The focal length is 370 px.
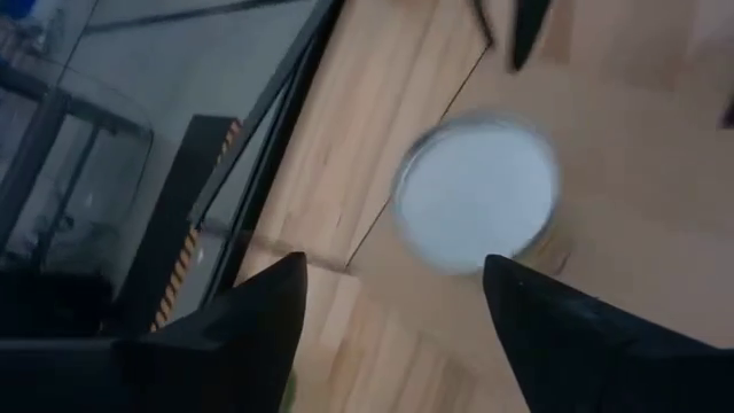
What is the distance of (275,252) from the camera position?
0.388 meters

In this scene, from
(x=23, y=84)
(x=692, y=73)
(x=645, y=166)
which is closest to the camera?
(x=645, y=166)

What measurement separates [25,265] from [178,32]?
1.743 metres

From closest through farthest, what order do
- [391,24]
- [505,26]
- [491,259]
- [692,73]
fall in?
[491,259], [692,73], [505,26], [391,24]

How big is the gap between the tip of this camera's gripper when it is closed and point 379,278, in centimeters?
16.2

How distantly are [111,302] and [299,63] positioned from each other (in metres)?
2.073

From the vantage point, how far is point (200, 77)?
2256 mm

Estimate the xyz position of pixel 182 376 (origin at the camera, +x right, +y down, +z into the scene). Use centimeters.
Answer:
(-2.3, 2.1, 4.6)

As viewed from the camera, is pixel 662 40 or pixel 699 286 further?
pixel 662 40

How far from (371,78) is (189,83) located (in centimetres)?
230.3

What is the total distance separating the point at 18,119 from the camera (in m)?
2.009

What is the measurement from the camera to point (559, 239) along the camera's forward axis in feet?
0.714

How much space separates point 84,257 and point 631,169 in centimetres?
277.0

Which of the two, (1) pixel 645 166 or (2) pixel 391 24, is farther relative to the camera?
(2) pixel 391 24

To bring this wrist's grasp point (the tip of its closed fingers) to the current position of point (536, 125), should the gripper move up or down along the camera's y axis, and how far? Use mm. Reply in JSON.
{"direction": "up", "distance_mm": 74}

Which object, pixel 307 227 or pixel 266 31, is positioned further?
pixel 266 31

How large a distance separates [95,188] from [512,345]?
291.7cm

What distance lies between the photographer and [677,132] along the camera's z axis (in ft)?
0.665

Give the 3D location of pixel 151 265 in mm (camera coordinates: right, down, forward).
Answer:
(-1112, 285, 1884)

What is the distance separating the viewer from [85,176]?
233.9cm

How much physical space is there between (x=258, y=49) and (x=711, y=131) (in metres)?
2.149

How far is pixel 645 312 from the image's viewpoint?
18.7 cm

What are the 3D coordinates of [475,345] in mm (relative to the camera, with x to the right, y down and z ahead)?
(64, 82, 224)

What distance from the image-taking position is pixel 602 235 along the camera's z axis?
207 mm

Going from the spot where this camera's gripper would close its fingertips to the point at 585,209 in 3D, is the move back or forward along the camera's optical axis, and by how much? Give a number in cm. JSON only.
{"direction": "forward", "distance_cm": 10.5}

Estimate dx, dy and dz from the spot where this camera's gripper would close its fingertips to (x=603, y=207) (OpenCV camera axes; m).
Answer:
(0.124, -0.021, 0.101)

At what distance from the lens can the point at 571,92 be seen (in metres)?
0.238
